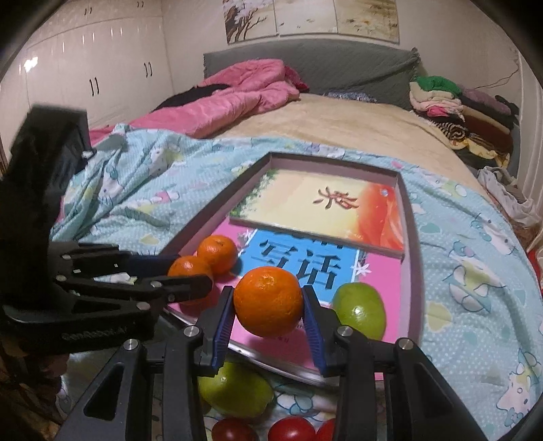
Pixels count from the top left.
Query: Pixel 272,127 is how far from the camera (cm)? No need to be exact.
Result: 58 cm from the camera.
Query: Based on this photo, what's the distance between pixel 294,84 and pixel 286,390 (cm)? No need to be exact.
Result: My estimate is 199 cm.
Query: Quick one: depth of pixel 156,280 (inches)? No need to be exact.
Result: The depth is 5 in.
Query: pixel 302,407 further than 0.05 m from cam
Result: Yes
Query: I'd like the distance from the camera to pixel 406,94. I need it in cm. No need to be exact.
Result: That's 117 cm.
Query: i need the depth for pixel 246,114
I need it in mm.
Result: Maybe 783 mm.
